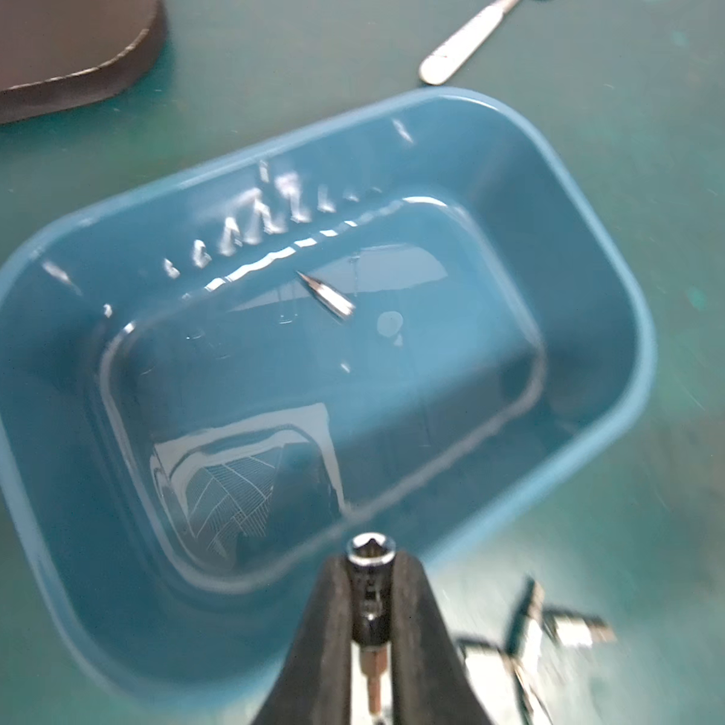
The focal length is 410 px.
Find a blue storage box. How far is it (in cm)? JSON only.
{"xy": [212, 426], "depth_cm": 19.3}
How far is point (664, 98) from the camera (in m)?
0.300
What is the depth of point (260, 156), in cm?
16.2
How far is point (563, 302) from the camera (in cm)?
20.4
